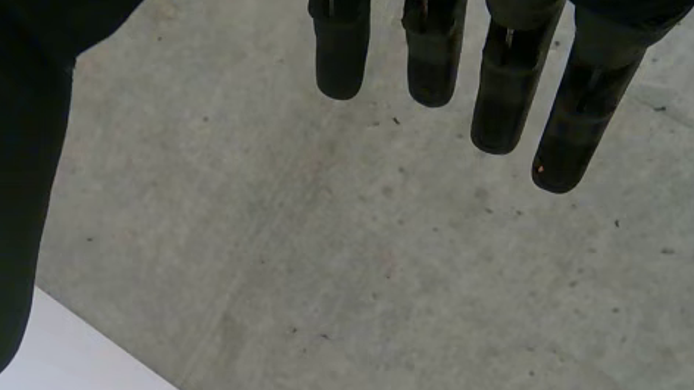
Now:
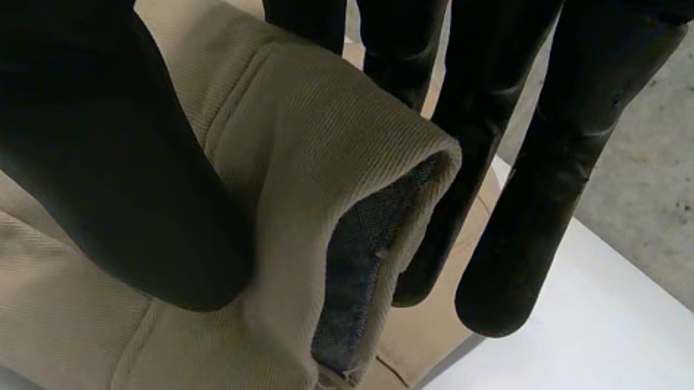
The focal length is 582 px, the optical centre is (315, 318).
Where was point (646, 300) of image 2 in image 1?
out of view
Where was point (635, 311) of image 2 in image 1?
out of view
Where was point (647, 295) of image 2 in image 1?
out of view
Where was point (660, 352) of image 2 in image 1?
out of view
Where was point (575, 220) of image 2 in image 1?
out of view
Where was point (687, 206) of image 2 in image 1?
out of view
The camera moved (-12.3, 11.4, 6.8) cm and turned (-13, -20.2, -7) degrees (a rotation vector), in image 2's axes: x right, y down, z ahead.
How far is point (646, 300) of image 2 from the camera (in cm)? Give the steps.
Match in image 1: out of view, so can't triangulate
Depth by eye ~ 56.8 cm
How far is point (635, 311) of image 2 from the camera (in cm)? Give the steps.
Match in image 1: out of view, so can't triangulate
Depth by eye ~ 52.6 cm
